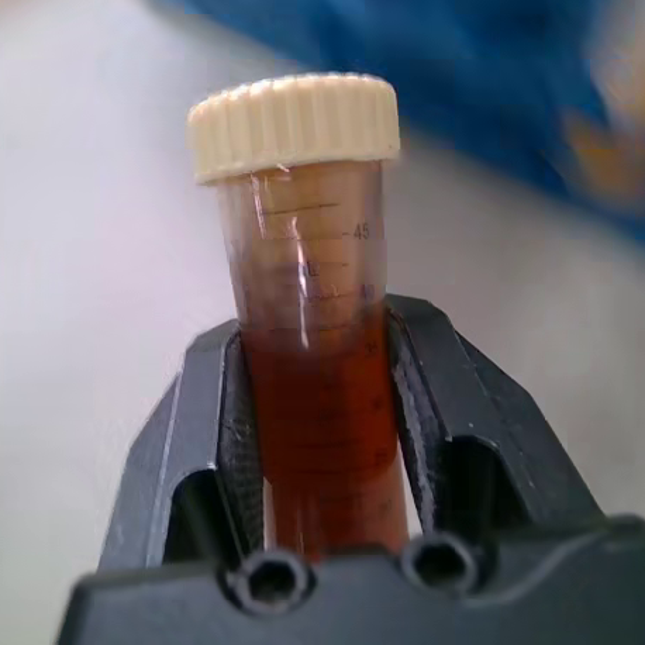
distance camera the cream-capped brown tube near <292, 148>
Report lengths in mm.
71 mm.

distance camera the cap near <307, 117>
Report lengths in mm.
71 mm.

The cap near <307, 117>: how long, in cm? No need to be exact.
I'd put the cap near <307, 117> at 3 cm.

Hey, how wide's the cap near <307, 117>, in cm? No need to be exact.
I'd say 1 cm.

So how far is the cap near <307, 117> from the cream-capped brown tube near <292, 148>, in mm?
roughly 4 mm

